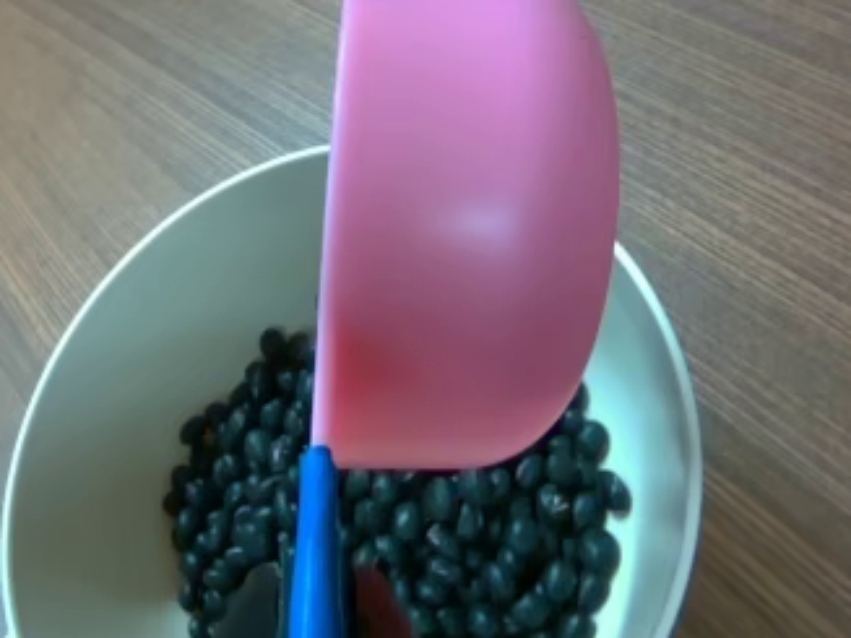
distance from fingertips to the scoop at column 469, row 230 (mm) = 46
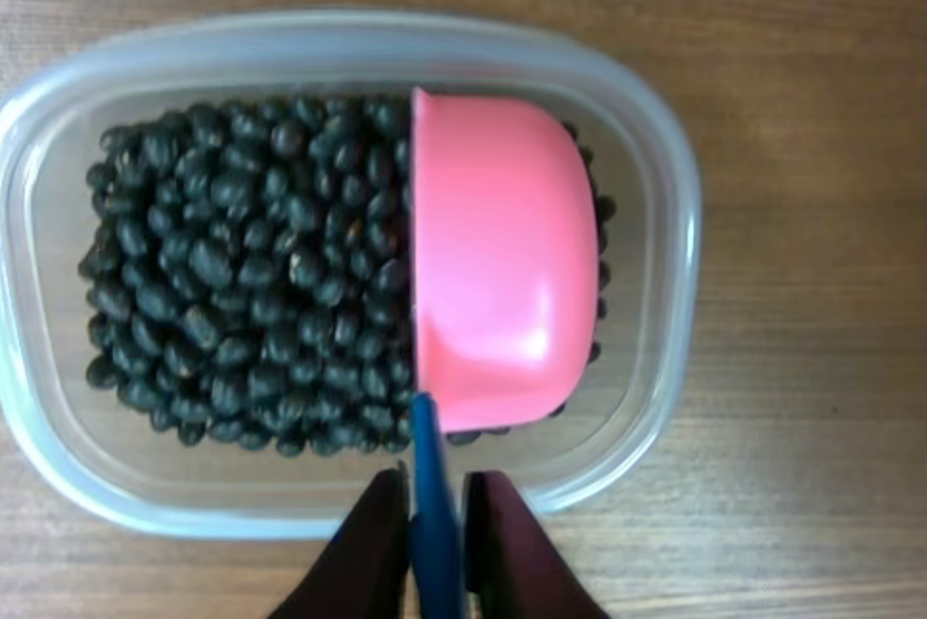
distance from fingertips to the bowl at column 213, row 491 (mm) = 88
